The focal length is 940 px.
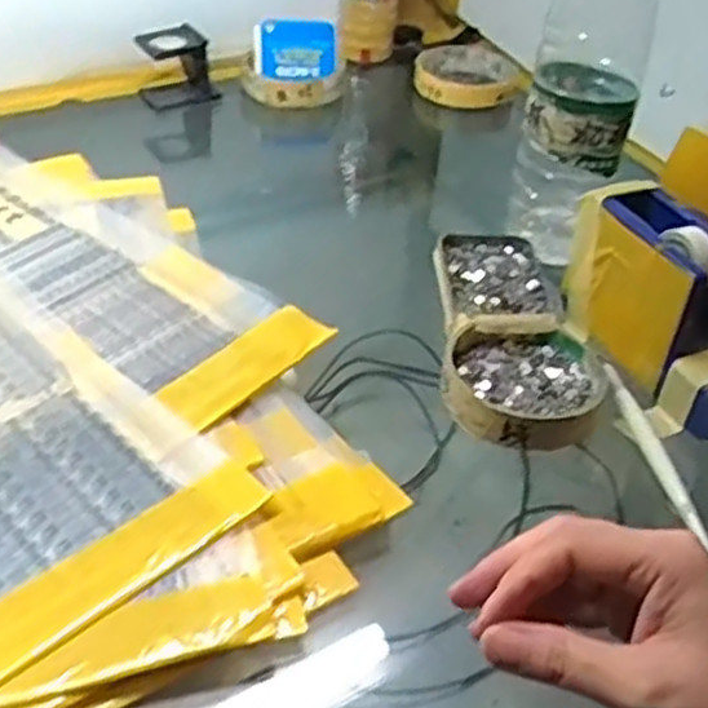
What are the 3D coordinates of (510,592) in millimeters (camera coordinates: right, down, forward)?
(58, 87, 346)

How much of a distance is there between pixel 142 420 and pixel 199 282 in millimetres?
114

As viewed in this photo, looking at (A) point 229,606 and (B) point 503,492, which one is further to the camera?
(B) point 503,492

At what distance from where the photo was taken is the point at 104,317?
512 mm

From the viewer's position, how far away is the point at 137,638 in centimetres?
36.6

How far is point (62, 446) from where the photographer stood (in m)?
0.44

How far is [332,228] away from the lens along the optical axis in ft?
3.16

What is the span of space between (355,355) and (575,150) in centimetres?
27.5

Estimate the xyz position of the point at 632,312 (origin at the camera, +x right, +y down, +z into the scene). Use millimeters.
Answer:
(150, -23, 500)

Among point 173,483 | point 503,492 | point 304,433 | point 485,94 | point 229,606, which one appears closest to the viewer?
point 229,606

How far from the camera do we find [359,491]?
16.93 inches

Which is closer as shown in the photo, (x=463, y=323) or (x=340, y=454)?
(x=340, y=454)

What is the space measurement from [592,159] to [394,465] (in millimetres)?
271

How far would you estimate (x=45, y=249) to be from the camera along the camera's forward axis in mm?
557

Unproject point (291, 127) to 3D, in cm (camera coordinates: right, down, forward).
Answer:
(-5.5, -19.9, 82.6)

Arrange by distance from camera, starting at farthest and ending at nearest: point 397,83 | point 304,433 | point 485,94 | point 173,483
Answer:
point 397,83 > point 485,94 > point 304,433 > point 173,483

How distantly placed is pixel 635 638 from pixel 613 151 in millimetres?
306

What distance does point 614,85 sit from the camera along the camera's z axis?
562 mm

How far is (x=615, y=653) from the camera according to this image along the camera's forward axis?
1.089ft

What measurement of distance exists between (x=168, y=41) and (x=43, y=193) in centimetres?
20.3

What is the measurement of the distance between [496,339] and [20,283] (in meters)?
0.27

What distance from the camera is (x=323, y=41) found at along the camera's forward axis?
2.507 feet

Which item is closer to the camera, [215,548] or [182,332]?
[215,548]
